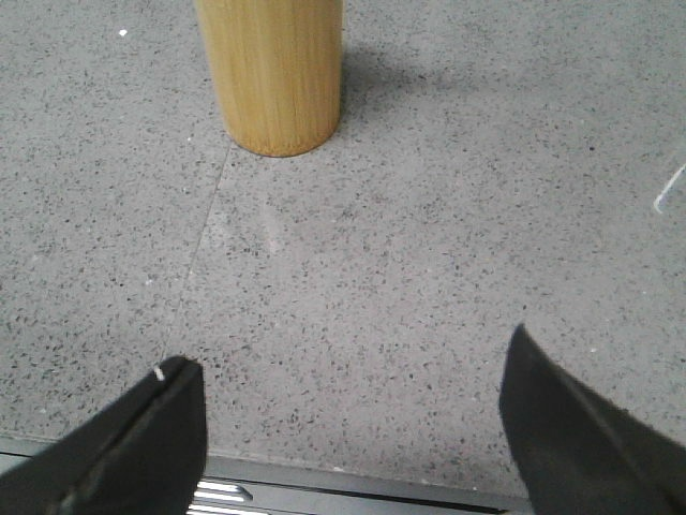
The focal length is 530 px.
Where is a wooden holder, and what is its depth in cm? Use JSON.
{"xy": [272, 50], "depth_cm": 27.5}
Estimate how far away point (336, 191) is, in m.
0.330
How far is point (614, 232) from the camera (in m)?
0.315
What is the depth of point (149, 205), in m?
0.324
